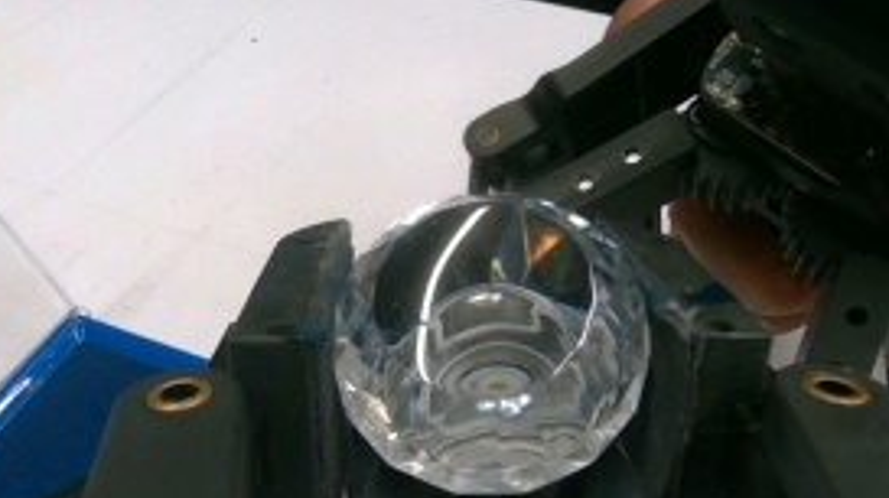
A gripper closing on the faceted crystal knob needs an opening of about 38 mm.
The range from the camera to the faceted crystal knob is 86 mm.
